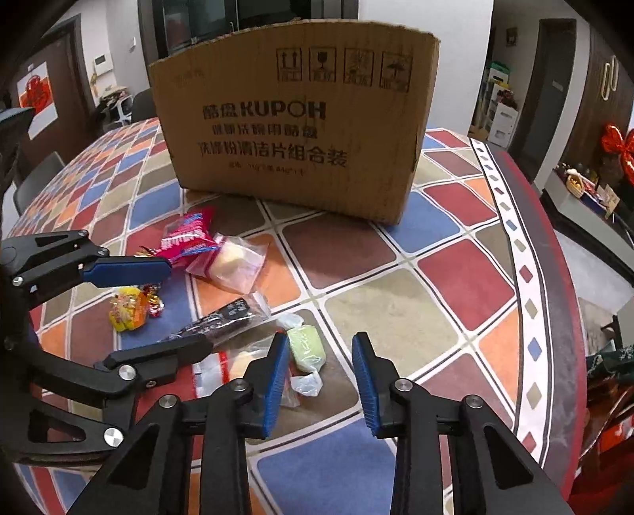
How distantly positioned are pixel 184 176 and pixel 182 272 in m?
0.12

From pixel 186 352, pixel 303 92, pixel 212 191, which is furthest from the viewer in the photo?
pixel 212 191

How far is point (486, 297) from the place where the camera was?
0.15 meters

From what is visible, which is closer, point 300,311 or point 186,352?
point 186,352

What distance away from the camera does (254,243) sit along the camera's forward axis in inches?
6.84

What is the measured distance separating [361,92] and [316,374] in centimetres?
16.0

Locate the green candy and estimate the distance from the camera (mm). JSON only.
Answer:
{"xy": [306, 348], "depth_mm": 125}

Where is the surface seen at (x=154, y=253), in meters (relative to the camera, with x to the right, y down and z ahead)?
(-0.131, -0.015, 0.160)

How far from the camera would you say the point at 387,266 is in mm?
172

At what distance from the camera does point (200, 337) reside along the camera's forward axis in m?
0.10

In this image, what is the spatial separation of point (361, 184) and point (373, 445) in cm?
16.7

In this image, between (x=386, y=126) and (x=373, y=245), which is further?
(x=373, y=245)

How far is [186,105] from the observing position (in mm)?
143

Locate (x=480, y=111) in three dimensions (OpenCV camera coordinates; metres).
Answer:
(2.141, -2.174, 2.207)

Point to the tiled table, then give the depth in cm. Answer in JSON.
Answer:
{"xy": [416, 316], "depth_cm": 14.8}

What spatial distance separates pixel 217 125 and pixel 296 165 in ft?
0.25

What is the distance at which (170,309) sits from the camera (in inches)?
5.92

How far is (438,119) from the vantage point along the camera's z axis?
92.1 centimetres

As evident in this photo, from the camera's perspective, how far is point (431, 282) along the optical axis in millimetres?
163
